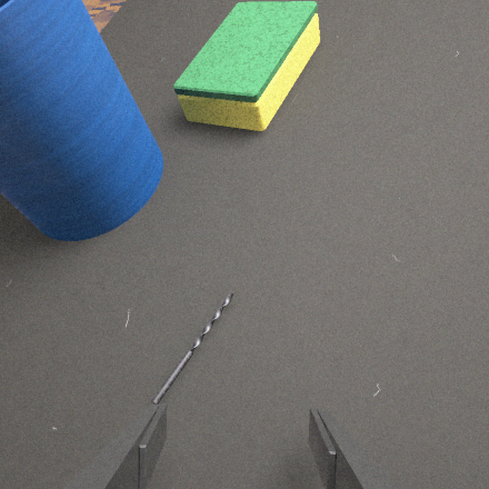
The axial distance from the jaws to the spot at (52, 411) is 4 cm.
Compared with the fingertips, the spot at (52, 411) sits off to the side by 8 cm to the left.
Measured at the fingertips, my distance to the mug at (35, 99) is 15 cm.
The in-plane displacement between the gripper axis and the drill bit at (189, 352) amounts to 2 cm to the left and 1 cm up.
